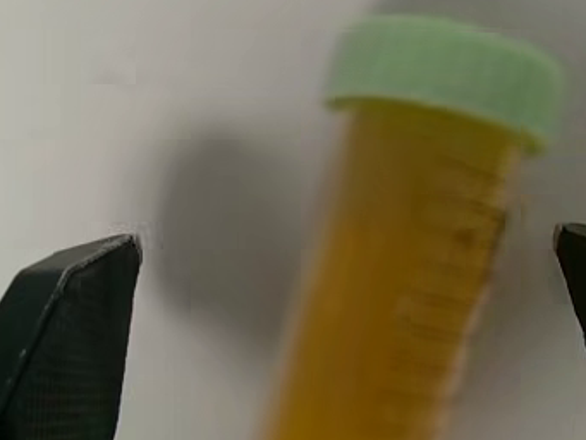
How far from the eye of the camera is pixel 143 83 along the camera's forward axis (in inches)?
4.74

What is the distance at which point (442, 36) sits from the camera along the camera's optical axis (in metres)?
0.091

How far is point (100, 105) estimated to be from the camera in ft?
0.397

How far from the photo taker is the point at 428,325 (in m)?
0.095

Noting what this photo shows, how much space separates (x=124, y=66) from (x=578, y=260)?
8.1cm

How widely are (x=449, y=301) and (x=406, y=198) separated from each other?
0.052ft

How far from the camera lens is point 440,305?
9.5 centimetres

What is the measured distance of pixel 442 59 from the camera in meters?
0.091

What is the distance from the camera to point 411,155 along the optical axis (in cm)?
9.3

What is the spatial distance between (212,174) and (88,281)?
42 mm

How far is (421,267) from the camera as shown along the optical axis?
0.094 m

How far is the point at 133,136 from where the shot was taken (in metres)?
0.120

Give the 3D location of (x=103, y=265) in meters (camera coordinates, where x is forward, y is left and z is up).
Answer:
(0.086, 0.024, -0.006)

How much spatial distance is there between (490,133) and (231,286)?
0.050m

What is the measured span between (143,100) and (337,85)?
3.8 centimetres

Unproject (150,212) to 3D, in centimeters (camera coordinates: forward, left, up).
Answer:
(11.9, 2.5, 0.1)

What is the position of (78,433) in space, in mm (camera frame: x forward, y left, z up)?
(75, 24, -24)
